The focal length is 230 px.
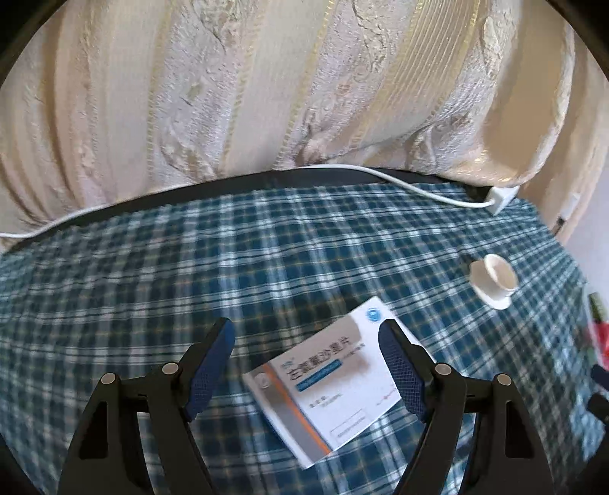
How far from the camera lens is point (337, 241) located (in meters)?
0.21

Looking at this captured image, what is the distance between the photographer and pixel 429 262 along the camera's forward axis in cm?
21.0

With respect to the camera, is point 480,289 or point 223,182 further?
point 223,182

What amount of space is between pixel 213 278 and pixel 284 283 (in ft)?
0.19

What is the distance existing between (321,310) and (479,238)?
24.2 centimetres

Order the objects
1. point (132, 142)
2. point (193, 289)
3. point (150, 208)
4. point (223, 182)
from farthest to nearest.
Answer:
point (223, 182) → point (150, 208) → point (132, 142) → point (193, 289)

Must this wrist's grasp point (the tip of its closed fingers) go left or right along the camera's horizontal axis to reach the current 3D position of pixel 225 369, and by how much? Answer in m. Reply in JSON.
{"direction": "left", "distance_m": 0.050}

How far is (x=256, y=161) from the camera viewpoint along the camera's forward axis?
0.900ft

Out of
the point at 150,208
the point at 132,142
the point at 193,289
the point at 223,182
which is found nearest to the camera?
the point at 193,289

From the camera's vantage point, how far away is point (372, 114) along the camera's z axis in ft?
0.78

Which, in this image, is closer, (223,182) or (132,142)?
(132,142)

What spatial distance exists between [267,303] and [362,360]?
0.259 feet

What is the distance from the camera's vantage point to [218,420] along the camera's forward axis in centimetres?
10.8

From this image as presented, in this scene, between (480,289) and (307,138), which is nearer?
(480,289)

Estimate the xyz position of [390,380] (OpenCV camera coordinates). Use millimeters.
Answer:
(49, 70, 115)

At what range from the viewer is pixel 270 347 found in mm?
145

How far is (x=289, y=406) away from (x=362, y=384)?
4.2 cm

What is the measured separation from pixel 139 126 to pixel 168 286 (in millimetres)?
182

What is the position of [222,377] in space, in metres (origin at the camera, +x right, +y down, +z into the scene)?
(-0.052, 0.075, 0.127)

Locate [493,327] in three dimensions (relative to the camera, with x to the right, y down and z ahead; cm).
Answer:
(17.6, 6.4, 16.0)

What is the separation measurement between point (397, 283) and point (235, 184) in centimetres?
21.6

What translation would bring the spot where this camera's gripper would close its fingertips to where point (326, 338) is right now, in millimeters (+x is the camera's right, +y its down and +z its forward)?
(12, 11, -1)

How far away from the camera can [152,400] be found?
0.168 feet

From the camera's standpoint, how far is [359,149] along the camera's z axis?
29.0 centimetres

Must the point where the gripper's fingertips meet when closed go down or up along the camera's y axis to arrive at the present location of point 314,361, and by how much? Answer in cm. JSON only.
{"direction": "down", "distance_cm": 2.2}

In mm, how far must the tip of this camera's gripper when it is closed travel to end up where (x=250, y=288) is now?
62

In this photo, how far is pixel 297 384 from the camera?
0.368 ft
